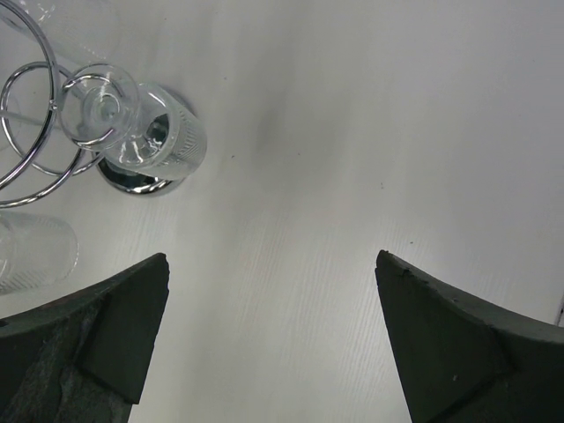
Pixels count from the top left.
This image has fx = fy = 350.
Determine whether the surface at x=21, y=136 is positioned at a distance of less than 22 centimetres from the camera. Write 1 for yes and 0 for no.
0
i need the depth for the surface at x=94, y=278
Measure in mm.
475 millimetres
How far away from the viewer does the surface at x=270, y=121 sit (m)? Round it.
0.43 metres
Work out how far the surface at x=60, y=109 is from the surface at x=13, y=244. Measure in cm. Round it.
11 centimetres
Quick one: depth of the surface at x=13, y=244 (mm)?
253 millimetres
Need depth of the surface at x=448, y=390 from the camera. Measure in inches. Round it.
3 inches
